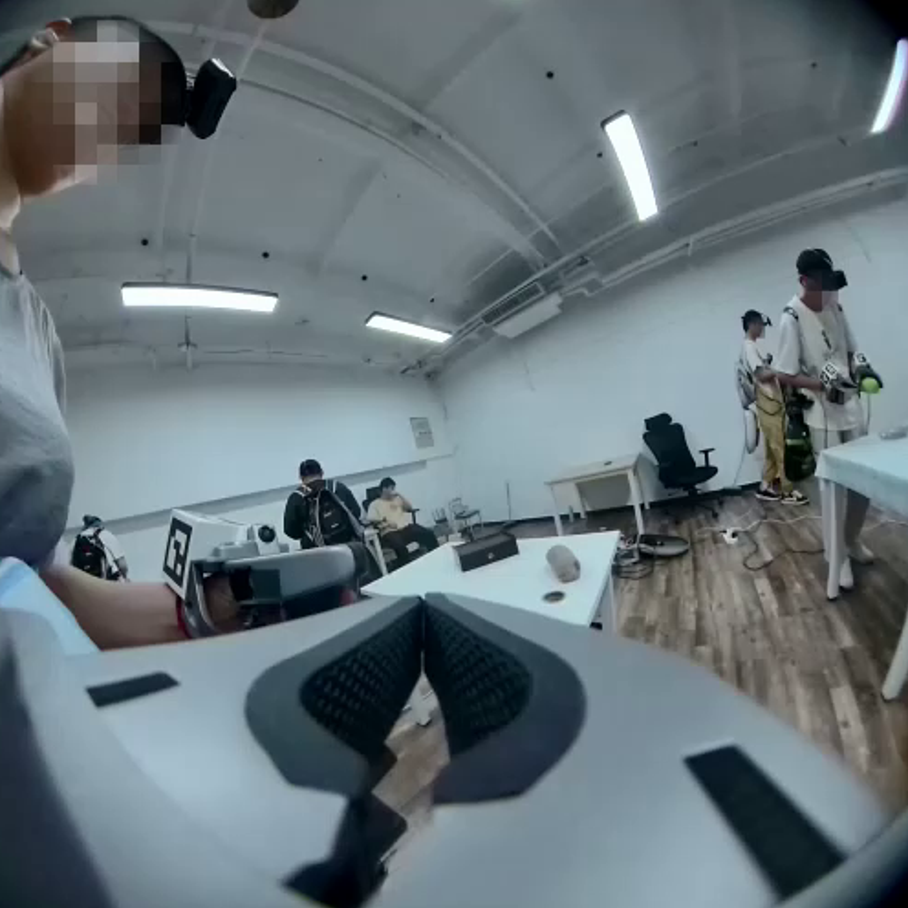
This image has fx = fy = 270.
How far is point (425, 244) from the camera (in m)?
2.569
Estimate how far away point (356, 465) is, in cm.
392.3
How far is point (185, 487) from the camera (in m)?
2.431
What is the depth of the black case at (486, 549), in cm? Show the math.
Physical size: about 24.5 cm
Opposite edges: (458, 559), (516, 540)
Size in the image = sqrt((516 - 458)^2 + (559 - 540)^2) = 61 px
Distance = focal length * physical size / size in the image = 270 * 24.5 / 61 = 108.4 cm
